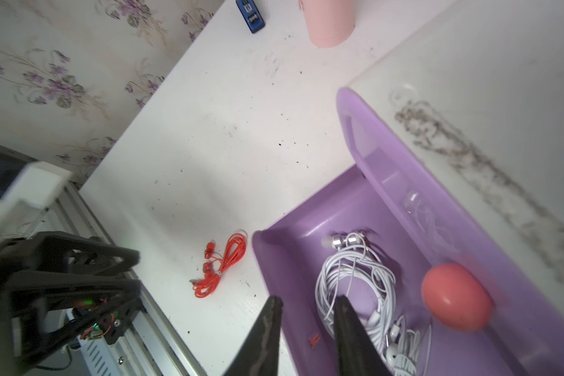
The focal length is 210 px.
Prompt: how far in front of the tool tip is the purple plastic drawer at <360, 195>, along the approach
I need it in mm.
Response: Around 127mm to go.

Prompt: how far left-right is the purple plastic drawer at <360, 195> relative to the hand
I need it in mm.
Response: Roughly 57mm right for the purple plastic drawer at <360, 195>.

